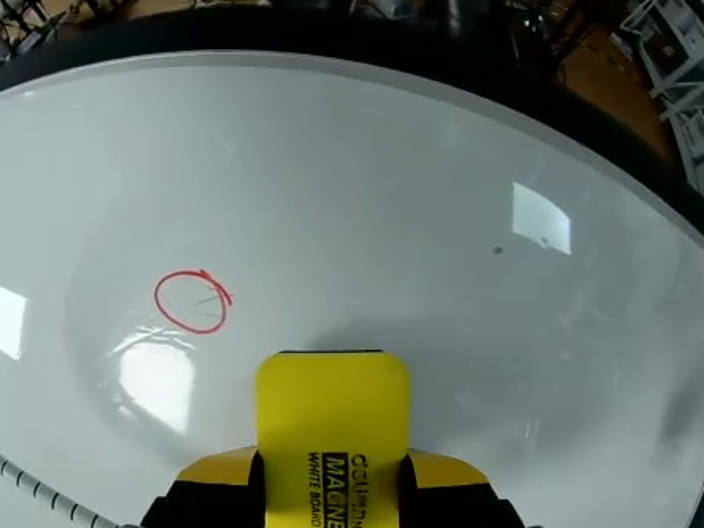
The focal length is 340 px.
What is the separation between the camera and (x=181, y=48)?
0.182 meters

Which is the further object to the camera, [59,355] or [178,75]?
[178,75]

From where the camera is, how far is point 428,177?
16.6 cm

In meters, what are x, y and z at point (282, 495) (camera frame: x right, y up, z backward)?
(-0.021, -0.071, -0.084)

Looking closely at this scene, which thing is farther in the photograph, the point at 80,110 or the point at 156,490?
the point at 80,110

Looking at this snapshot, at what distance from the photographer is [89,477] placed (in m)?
0.118

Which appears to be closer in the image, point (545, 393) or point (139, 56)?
point (545, 393)

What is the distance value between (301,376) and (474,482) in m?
0.061

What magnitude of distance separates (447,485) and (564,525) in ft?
0.523

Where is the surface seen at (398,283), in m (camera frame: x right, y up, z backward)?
(0.021, -0.009, -0.154)

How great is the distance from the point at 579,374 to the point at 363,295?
133 millimetres

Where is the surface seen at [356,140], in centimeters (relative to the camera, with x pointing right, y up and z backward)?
(0.3, 6.5, -16.8)

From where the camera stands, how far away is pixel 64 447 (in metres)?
0.120

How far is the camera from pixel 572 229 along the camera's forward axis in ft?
0.553

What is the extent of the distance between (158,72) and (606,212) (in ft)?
1.024

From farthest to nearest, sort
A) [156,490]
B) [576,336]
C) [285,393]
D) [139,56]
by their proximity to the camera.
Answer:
[139,56]
[576,336]
[156,490]
[285,393]

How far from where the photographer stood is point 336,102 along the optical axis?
0.173m

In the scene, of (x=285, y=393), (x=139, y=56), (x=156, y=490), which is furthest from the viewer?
(x=139, y=56)

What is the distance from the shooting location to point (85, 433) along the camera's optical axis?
0.124 metres

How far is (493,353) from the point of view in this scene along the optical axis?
5.90 inches

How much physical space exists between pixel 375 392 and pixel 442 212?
0.101 metres

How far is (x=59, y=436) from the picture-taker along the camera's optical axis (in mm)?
121

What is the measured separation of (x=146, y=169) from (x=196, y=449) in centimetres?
15.2
